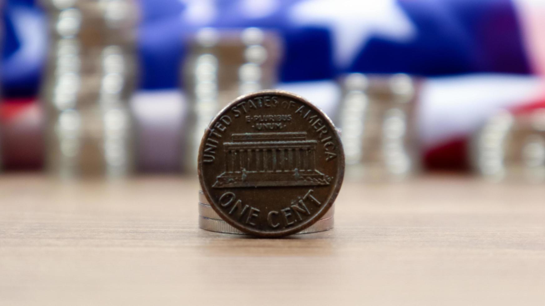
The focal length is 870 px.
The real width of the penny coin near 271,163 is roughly 1.9 cm.
